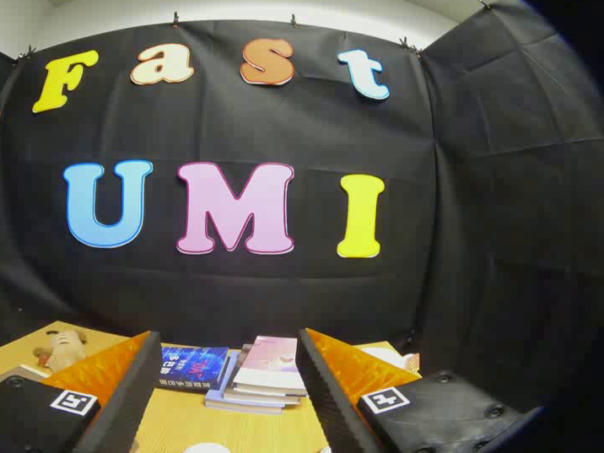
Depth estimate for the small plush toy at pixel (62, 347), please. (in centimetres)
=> 44.1 cm
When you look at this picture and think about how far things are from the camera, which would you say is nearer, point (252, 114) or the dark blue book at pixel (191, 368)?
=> The dark blue book at pixel (191, 368)
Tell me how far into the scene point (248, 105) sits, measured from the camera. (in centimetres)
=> 83.3 cm
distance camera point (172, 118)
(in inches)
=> 30.2 in
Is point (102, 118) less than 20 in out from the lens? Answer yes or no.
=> No
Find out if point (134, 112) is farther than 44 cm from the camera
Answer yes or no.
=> Yes
